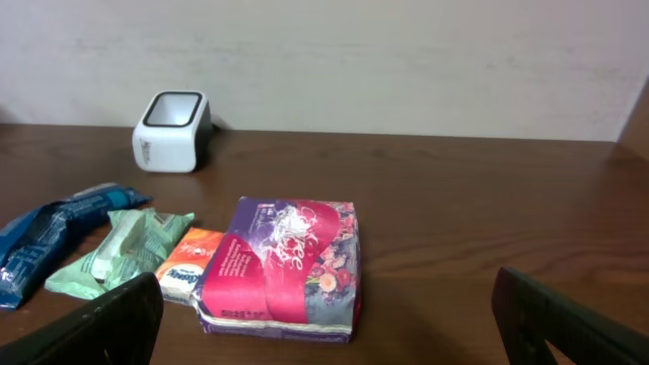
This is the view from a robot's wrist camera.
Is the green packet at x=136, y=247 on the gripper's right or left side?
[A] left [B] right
A

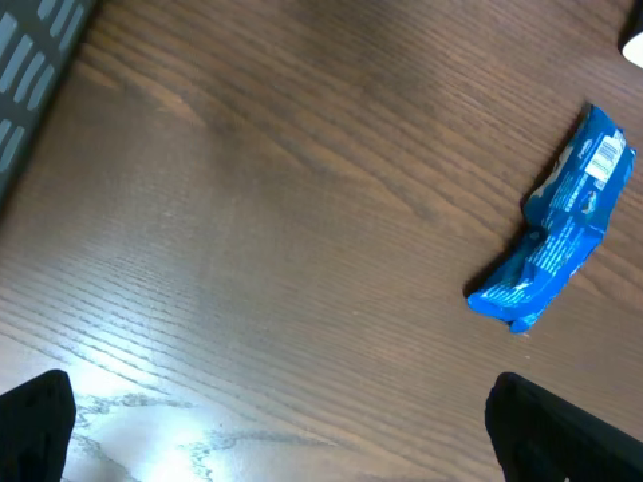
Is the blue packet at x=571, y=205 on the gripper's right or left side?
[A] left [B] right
B

